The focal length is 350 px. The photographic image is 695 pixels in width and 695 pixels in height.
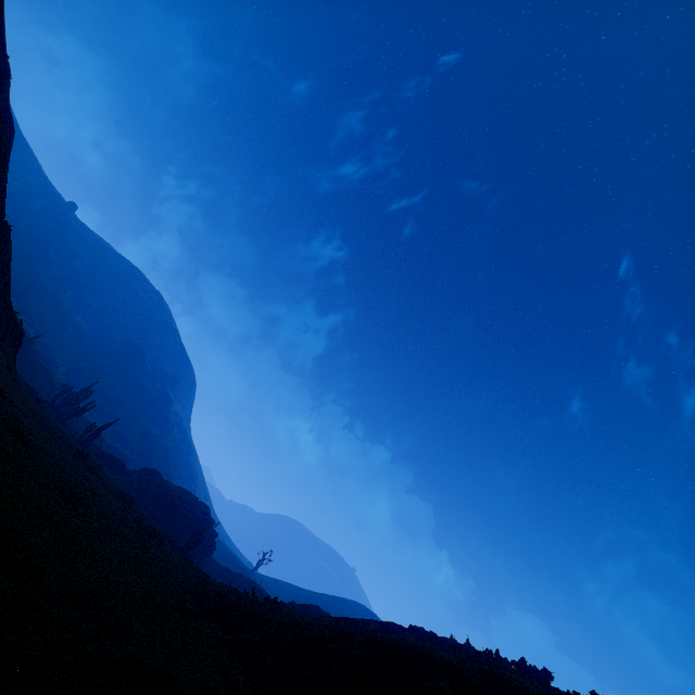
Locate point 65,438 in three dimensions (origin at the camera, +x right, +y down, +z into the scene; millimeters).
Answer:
(-20438, 6576, 25203)

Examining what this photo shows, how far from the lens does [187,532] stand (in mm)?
42000

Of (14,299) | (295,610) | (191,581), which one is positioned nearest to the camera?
(191,581)

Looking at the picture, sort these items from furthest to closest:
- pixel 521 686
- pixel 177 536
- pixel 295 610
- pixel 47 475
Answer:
pixel 177 536 → pixel 295 610 → pixel 47 475 → pixel 521 686

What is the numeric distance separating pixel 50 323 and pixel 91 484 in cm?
7542

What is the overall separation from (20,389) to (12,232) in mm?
89841

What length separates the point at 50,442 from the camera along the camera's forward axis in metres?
15.8

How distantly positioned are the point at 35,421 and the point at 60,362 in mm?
65711

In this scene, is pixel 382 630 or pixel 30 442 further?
pixel 382 630

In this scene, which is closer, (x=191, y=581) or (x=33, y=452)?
(x=33, y=452)

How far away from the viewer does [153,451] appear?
75125 mm

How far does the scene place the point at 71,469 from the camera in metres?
14.5

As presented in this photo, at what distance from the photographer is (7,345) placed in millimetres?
17141

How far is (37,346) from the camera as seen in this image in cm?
6097

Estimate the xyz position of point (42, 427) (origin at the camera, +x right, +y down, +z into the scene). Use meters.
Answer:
(-15.83, 4.15, 18.06)

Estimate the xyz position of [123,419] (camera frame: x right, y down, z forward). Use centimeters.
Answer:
(-4739, 1526, 7344)

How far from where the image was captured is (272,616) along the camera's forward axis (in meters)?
11.0

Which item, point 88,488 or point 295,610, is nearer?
point 88,488

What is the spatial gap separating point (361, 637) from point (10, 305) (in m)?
23.4

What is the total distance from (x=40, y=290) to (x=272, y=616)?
3579 inches

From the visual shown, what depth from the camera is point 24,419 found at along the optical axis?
14.3 meters

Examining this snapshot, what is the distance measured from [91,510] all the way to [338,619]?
11.0 meters

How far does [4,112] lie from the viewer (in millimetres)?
13797
